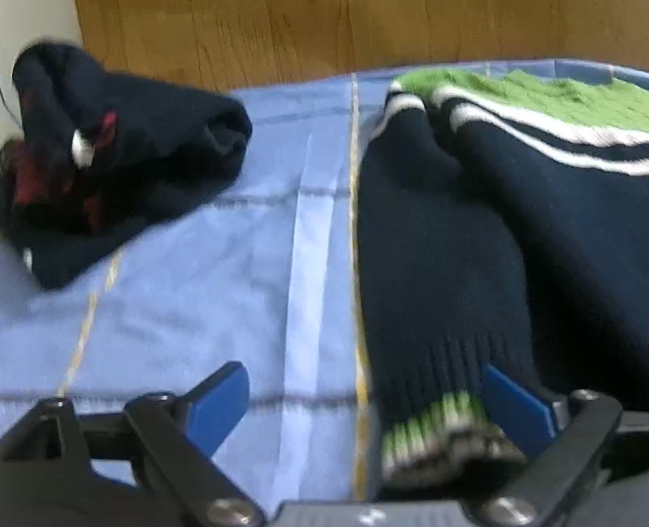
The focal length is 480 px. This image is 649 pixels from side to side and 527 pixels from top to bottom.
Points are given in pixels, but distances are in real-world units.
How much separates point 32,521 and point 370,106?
17.12 inches

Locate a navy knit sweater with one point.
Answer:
(648, 255)

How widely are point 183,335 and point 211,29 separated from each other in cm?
37.6

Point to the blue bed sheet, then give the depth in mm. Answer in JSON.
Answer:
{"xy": [207, 278], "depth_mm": 267}

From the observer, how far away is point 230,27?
18.43 inches

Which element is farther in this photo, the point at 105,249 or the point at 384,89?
the point at 384,89

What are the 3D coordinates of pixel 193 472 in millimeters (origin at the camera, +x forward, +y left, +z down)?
(71, 22, 34)

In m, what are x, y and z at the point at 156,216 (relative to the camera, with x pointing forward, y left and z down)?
(0.304, 0.113, -0.031)

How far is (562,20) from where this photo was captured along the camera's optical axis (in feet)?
1.52

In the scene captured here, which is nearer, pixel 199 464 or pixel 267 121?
pixel 199 464

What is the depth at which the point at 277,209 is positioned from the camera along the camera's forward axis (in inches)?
12.30

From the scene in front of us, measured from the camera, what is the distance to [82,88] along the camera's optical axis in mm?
275

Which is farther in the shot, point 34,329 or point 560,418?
point 34,329

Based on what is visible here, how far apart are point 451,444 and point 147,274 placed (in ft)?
0.67

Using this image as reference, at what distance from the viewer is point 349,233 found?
283 millimetres

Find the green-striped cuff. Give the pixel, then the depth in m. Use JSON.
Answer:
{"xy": [437, 439], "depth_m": 0.152}

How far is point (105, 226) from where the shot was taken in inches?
11.45

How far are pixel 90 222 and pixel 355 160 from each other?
0.20 metres

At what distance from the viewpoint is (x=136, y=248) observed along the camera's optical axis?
295 millimetres

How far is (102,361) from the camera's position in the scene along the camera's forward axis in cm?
22.6
